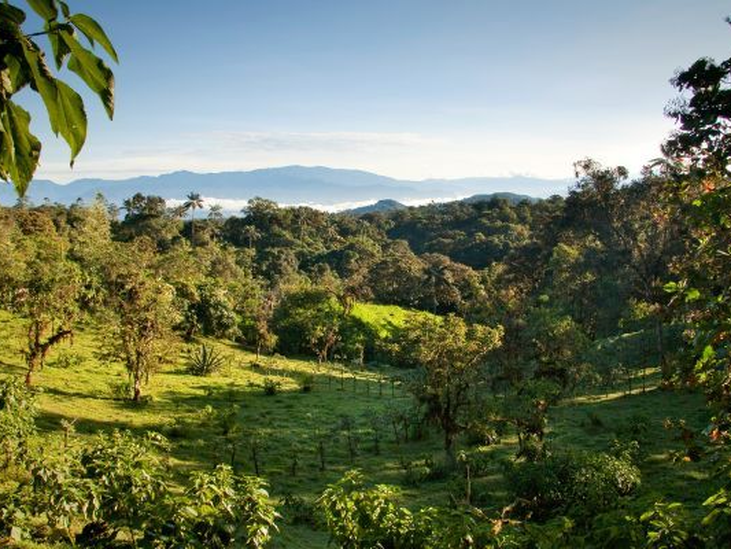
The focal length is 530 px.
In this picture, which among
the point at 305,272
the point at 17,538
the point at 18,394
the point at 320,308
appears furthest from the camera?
the point at 305,272

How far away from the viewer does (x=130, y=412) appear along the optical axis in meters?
19.5

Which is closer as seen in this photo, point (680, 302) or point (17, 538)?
point (680, 302)

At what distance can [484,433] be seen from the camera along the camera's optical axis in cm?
1755

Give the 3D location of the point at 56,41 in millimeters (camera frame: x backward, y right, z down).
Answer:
(-1035, -610, -460)

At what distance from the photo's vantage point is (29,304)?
18288mm

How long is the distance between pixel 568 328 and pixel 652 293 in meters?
6.57

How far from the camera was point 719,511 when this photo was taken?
2.52 meters

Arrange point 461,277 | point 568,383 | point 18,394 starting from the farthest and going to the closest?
point 461,277 > point 568,383 > point 18,394

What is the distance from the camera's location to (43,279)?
18313 millimetres

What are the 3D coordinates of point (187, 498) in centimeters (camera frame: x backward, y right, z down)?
(-397, -135, 169)

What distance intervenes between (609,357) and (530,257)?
21304mm

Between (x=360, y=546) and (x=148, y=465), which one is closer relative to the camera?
(x=360, y=546)

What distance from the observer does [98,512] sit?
480 cm

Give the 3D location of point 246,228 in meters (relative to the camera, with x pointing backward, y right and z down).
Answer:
(-78.79, -17.85, -6.86)

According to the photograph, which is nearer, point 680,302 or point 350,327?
point 680,302

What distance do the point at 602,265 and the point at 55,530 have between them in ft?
123

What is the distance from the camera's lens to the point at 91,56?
1045 millimetres

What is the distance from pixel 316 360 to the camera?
1718 inches

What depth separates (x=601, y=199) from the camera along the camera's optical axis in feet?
93.0

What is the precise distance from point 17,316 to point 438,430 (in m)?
23.1

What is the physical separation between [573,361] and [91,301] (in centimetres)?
2741

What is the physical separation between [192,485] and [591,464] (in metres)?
9.11
